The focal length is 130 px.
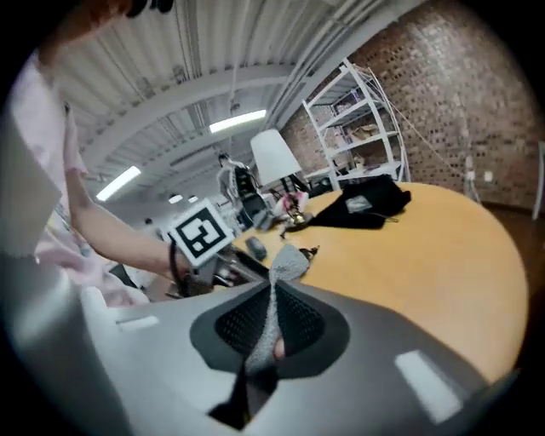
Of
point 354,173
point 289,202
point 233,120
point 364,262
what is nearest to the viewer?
point 364,262

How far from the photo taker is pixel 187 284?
0.17m

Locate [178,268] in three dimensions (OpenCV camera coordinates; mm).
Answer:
(-148, 80, 163)

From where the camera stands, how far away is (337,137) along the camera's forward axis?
5.337ft

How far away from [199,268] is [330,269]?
24.7cm

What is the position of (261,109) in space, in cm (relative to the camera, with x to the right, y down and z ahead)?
(-35.8, -297.5, 290.2)

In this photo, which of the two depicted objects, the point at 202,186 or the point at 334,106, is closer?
the point at 334,106

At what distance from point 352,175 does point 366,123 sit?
3.083ft

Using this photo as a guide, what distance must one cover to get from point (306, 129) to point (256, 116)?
3.978 ft

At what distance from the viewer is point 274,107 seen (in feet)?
8.27

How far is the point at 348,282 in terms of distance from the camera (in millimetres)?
201

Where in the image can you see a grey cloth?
[281,277]

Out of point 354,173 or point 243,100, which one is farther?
point 243,100

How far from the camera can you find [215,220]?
0.16 m

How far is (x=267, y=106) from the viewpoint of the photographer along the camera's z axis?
2.89 m

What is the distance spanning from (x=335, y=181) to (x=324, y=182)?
302 mm

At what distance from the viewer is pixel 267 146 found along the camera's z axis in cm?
40.3

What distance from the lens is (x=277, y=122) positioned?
3474 millimetres
